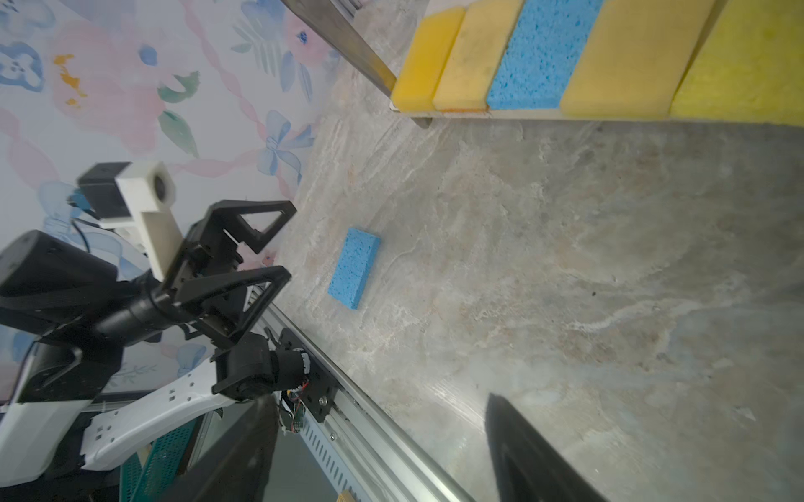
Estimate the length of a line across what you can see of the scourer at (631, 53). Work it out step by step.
Actual size ≈ 7.6 cm
Edge pixels: (588, 36), (682, 74)
Size in pixels = √((682 − 588)² + (74 − 36)²) = 101 px
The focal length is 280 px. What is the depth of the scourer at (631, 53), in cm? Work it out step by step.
Distance = focal length × actual size / size in pixels = 280 × 7.6 / 101 = 21.1 cm
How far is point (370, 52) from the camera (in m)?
0.354
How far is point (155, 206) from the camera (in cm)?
21.1
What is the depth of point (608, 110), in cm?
21.9
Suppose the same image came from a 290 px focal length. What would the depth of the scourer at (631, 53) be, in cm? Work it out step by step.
Distance = focal length × actual size / size in pixels = 290 × 7.6 / 101 = 21.8 cm
